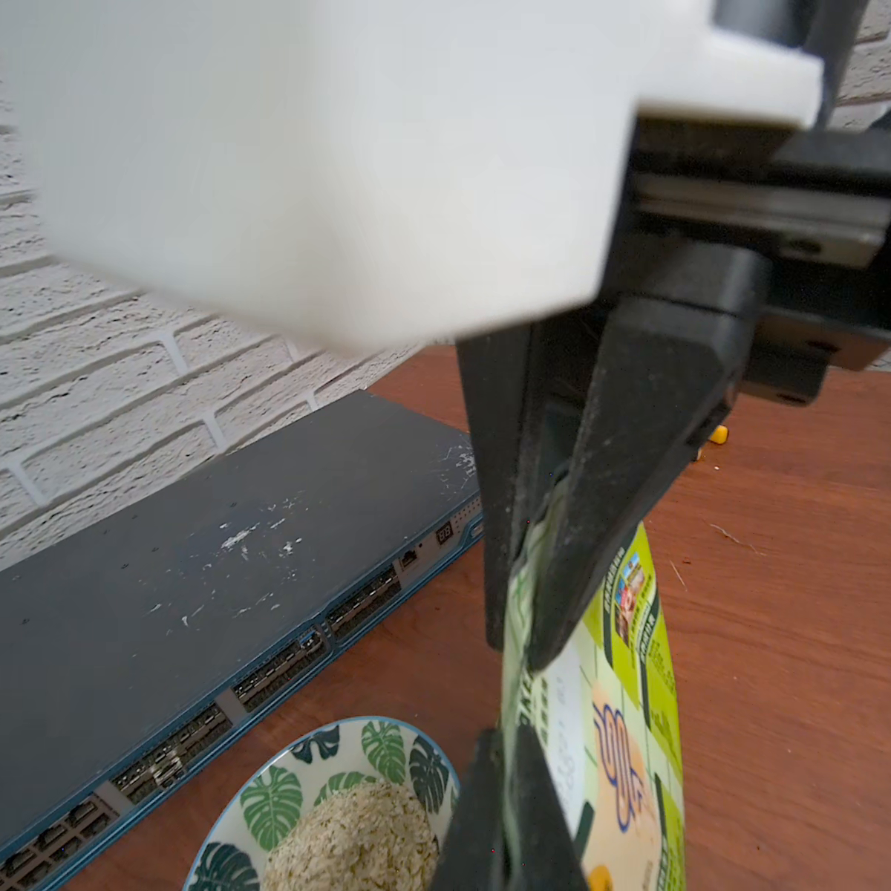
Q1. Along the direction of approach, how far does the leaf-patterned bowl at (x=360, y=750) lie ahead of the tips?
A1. ~4.1 inches

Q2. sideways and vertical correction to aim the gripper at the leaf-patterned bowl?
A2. Left by 3.0 inches, down by 6.0 inches

